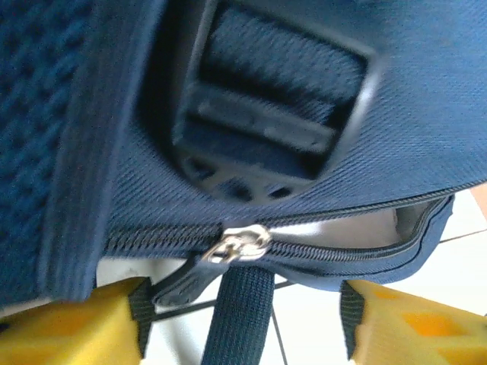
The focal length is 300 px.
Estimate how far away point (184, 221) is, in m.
0.079
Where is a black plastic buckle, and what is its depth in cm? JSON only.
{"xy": [266, 114], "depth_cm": 7.2}
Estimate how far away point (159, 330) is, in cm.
13.9
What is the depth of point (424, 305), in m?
0.073
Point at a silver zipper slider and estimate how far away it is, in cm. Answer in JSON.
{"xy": [237, 244], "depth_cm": 8.6}
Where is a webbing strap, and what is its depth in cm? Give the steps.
Location: (237, 320)
Edges: (214, 312), (268, 325)
Size in pixels = sqrt((268 - 214)^2 + (325 - 312)^2) = 56 px
Real size: about 1.9 cm
Distance from the camera = focal length * real size / size in pixels = 300 * 1.9 / 56 = 10.2 cm
